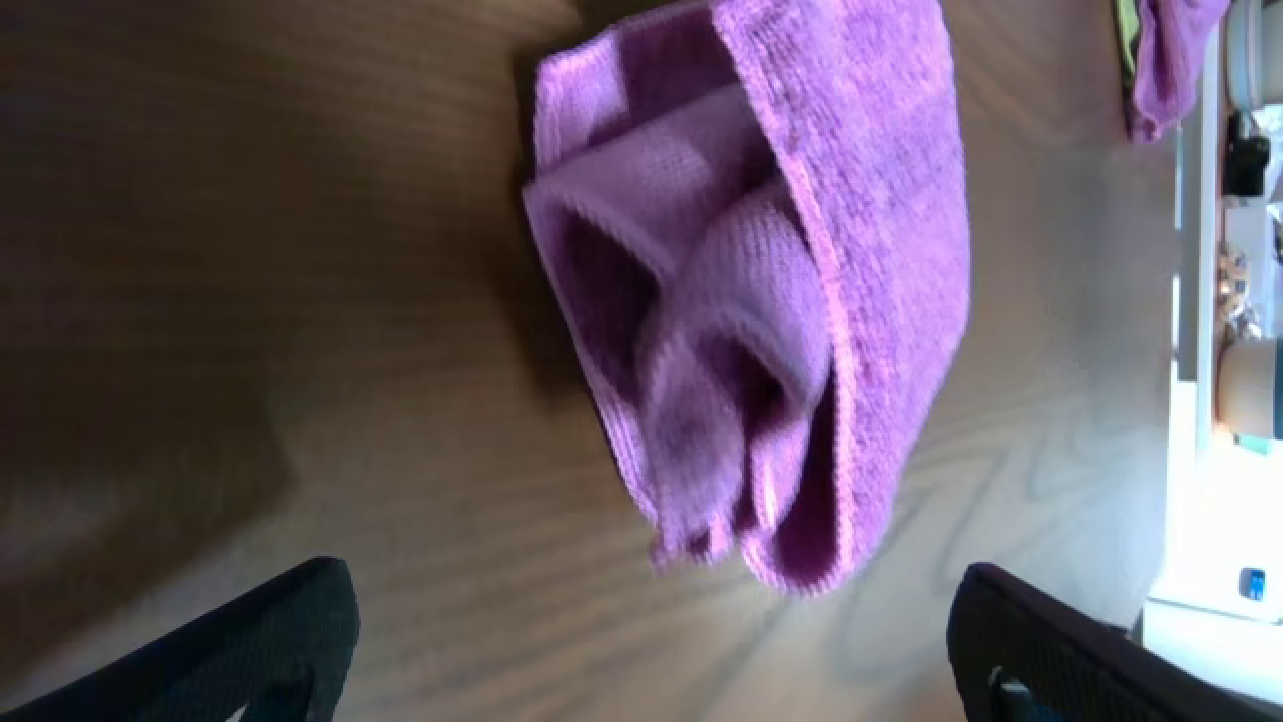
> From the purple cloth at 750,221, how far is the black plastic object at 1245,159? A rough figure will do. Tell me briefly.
It's about 142 cm.
